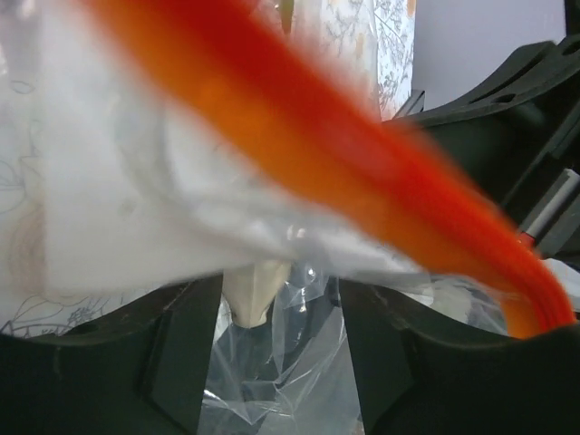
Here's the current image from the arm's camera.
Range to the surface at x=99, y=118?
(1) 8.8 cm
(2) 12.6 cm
(2)
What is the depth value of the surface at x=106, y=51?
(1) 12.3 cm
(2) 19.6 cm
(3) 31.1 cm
(1)
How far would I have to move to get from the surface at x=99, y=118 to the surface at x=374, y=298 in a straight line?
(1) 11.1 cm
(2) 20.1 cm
(1)
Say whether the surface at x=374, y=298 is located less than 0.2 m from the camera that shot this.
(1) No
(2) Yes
(2)
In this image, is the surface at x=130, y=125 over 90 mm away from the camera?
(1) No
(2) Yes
(2)
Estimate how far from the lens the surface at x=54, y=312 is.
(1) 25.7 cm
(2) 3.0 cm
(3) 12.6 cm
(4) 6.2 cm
(3)
